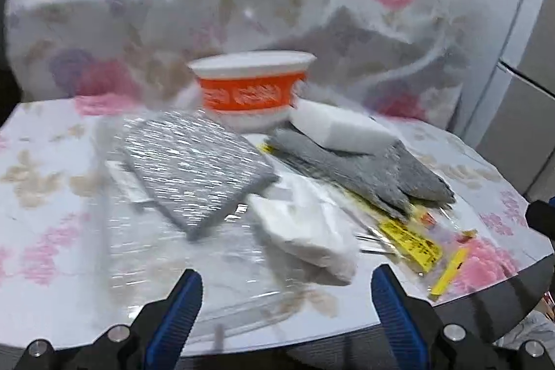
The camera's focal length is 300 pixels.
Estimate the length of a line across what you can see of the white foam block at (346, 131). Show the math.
Actual size ≈ 12.3 cm
Edge pixels: (289, 118), (398, 143)
Apparent size = √((398 − 289)² + (143 − 118)²) = 112 px
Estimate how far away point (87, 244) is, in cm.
18.1
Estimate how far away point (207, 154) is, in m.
0.234
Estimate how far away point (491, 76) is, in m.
0.501
